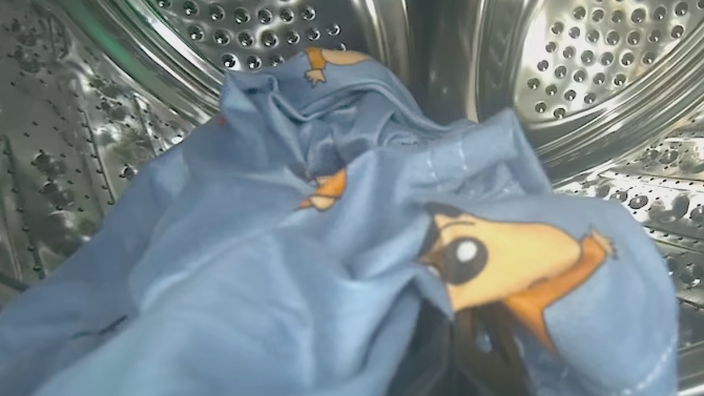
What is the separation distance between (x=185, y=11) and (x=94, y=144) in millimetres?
119

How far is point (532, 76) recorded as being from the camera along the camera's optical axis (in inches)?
14.72

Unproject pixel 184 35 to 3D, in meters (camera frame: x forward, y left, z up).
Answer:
(0.384, 0.114, 0.113)

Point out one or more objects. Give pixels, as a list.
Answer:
- clothes [216, 319]

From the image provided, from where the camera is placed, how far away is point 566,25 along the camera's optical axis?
0.347m

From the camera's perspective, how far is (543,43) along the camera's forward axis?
0.357m

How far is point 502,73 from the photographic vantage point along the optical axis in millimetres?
370

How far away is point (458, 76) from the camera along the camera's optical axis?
0.359 m

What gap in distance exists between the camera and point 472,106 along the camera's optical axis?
37.2 centimetres

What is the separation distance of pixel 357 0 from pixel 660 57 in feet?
0.741

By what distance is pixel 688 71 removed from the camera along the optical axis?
33.8 centimetres

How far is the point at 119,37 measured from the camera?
0.371 meters

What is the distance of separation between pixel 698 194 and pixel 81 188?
358 millimetres

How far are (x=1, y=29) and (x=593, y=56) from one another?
35.8 cm

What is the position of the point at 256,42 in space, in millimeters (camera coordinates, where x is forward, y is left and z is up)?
(389, 67, 112)
